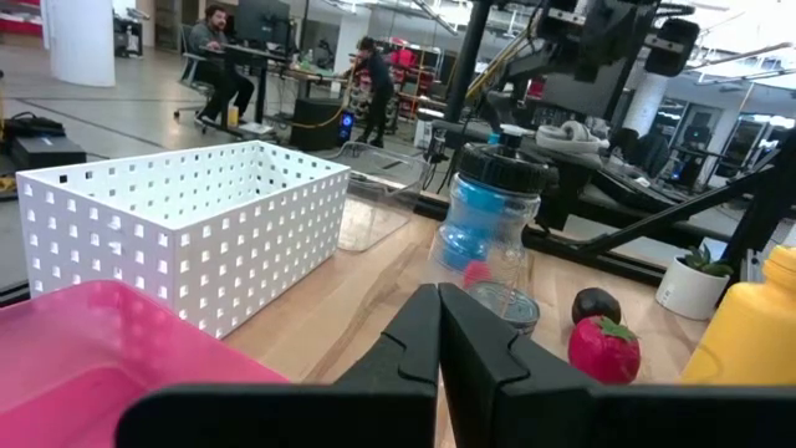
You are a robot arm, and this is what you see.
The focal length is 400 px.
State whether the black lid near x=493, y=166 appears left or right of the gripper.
right
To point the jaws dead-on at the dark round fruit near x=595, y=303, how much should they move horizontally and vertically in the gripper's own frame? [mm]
right by 220 mm, down by 192 mm
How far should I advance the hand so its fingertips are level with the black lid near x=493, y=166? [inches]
7.1 in
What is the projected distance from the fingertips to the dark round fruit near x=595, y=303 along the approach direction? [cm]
32.3 cm
